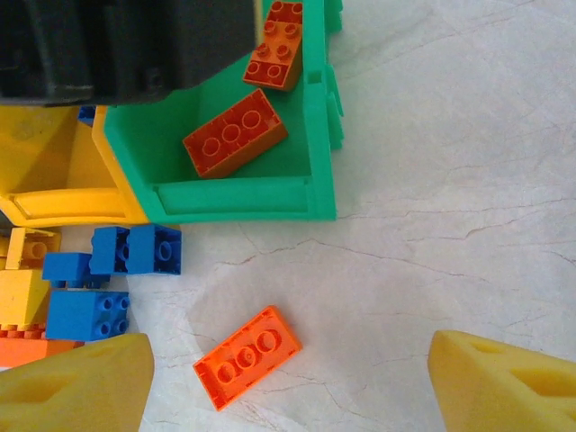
If the image were cropped to keep only x < width / 2, would the part of the yellow bin at (63, 203) be cut out? Return JSON. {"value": "no"}
To push the yellow bin at (63, 203) off the farther of the photo's left and right edges, which side of it do I poke, right or left? Return JSON. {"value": "left"}
